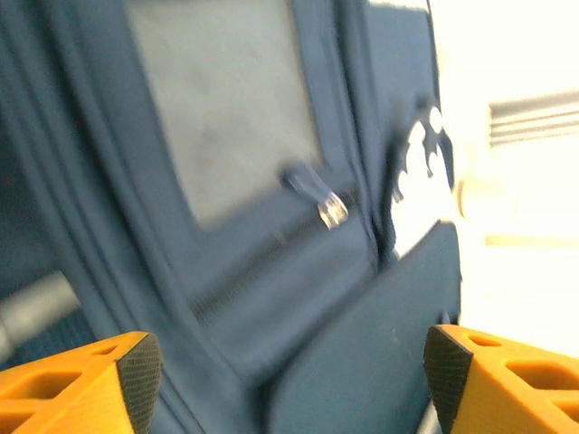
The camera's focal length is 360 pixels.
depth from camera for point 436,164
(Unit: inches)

10.4 in

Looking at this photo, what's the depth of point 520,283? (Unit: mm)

671 mm

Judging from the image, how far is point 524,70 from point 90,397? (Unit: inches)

31.6 in

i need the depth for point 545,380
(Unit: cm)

7.1 cm

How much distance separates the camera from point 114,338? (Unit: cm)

8.6 cm

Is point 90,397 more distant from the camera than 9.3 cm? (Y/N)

N

